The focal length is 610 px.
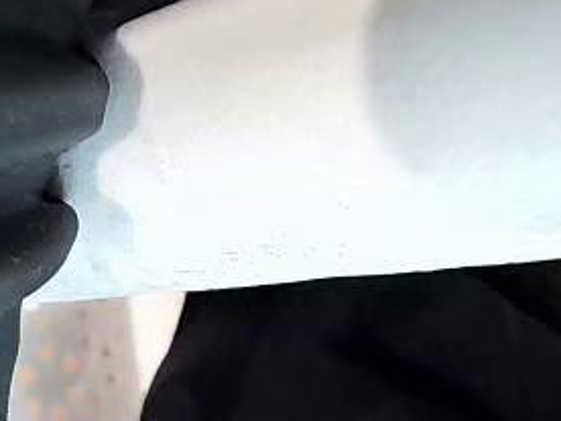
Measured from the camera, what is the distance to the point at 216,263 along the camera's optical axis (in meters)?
0.073

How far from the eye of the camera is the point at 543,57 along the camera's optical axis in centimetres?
4.8

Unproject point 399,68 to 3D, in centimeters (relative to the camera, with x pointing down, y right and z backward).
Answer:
(-1.1, 0.9, -5.1)

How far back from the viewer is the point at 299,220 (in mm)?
66

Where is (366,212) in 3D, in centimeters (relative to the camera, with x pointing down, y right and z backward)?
(0.0, 0.8, -6.2)

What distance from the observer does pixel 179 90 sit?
62 mm

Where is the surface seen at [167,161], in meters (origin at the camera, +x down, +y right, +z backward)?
(-0.005, -0.012, -0.067)

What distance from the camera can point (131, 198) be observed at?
0.072 metres

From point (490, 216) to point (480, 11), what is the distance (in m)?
0.018

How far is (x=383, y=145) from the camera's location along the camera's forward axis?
0.182ft

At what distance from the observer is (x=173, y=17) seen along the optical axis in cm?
6.2

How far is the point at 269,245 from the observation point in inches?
2.73

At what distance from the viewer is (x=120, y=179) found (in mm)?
72
